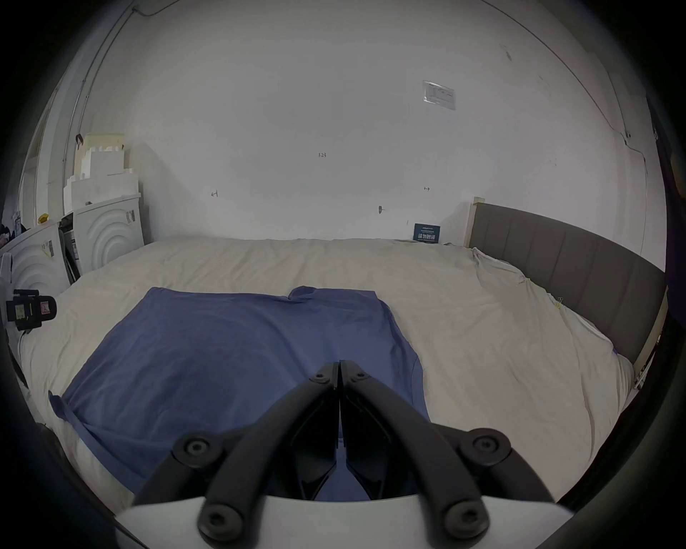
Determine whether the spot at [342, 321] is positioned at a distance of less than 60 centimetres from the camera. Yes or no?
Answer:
yes
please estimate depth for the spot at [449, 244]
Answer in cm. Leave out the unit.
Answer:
111.4
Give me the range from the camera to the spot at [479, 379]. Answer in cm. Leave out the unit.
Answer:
27.1
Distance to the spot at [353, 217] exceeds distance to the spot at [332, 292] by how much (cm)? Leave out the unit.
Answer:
64.1
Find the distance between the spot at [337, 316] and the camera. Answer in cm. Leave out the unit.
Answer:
40.8
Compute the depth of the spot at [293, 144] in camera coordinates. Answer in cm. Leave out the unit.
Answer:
93.3
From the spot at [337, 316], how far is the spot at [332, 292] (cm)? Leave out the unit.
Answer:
7.7
